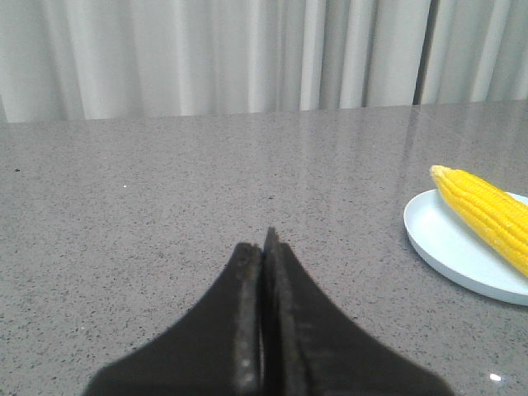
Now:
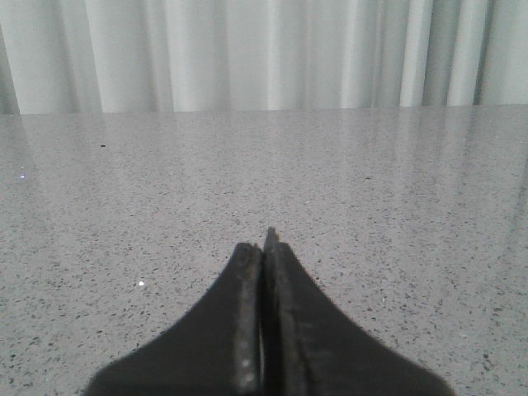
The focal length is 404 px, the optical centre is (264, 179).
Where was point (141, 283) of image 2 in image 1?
[82, 328]
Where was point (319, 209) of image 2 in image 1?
[230, 236]
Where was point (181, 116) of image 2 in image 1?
[93, 125]
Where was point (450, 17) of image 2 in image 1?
[340, 31]
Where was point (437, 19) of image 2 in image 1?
[329, 32]
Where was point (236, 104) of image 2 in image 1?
[149, 109]
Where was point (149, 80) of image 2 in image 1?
[56, 88]
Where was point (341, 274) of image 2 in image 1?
hidden
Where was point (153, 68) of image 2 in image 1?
[59, 76]
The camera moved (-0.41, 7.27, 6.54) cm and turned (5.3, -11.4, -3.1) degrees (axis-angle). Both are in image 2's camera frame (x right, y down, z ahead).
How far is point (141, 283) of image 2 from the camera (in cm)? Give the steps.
Same point in image 1: (82, 328)
Lens distortion: small
With the camera's turn undone = (82, 328) rotated by (-5.3, 11.4, 3.1) degrees = (159, 352)
Shift in y = 352 − 283 = 69 px
Pixels from centre = 352 − 179 = 173 px
Depth = (focal length × move down − pixels from centre × move ahead) / shift = (404 × 7.27 − 173 × 6.54) / 69 = (2937.08 − 1131.42) / 69 = 1805.66 / 69 = 26.2 cm
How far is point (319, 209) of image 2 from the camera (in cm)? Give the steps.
Same point in image 1: (230, 236)
Lens distortion: small
With the camera's turn undone = (230, 236) rotated by (-5.3, 11.4, 3.1) degrees = (307, 275)
Shift in y = 275 − 209 = 66 px
Pixels from centre = 275 − 179 = 96 px
Depth = (focal length × move down − pixels from centre × move ahead) / shift = (404 × 7.27 − 96 × 6.54) / 66 = (2937.08 − 627.84) / 66 = 2309.24 / 66 = 35.0 cm
